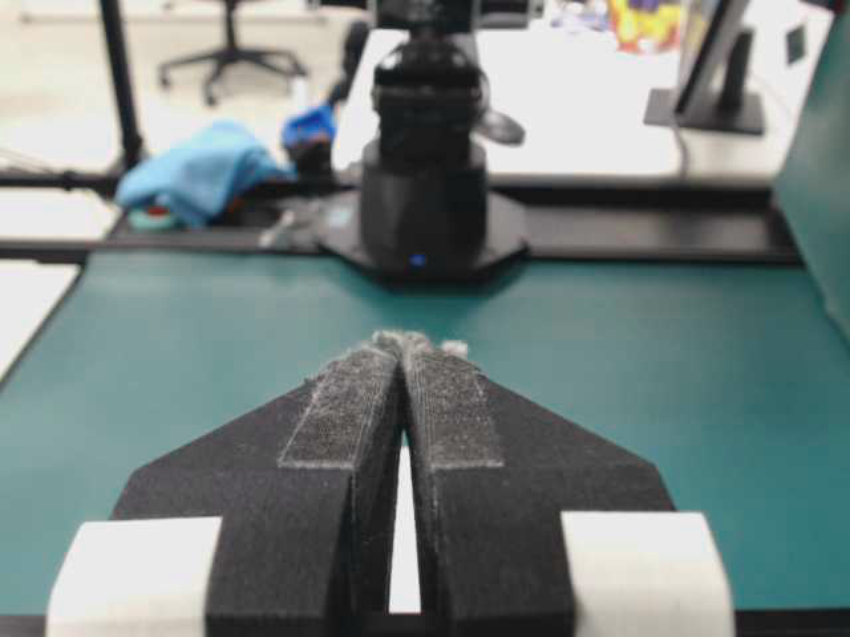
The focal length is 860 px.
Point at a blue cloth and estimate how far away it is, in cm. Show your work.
Position in the image: (195, 178)
Edges: (179, 145), (220, 214)
Size in pixels = √((220 − 179)² + (214 − 145)²) = 80 px
Physical size ≈ 8.0 cm
Distance = focal length × physical size / size in pixels = 860 × 8.0 / 80 = 86.0 cm
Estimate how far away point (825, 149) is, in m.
0.769
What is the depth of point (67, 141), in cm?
295.2
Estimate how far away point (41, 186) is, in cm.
94.7
